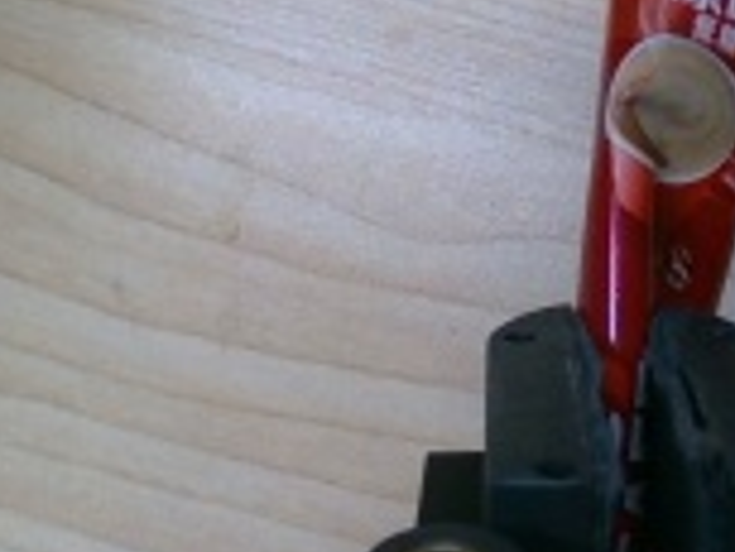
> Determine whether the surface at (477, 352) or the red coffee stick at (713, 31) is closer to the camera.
red coffee stick at (713, 31)
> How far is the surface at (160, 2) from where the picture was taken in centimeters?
16.3
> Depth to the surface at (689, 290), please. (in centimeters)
9.5
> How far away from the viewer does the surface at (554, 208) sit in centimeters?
13.8
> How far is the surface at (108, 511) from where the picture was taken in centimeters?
13.7
